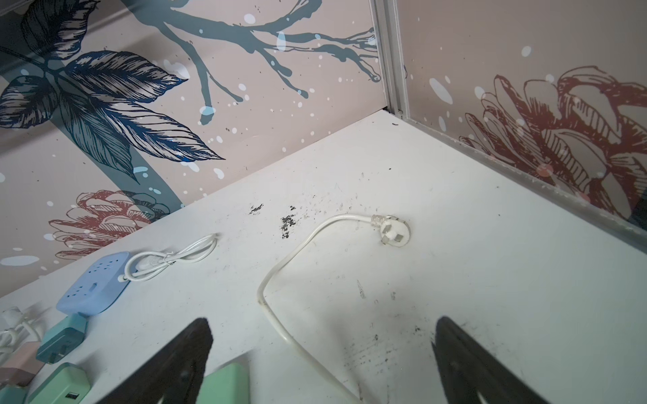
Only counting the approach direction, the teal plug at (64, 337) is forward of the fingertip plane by 5.5 inches.
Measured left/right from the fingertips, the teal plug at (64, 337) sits 14.0 inches to the left.
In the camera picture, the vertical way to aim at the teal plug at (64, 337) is down.
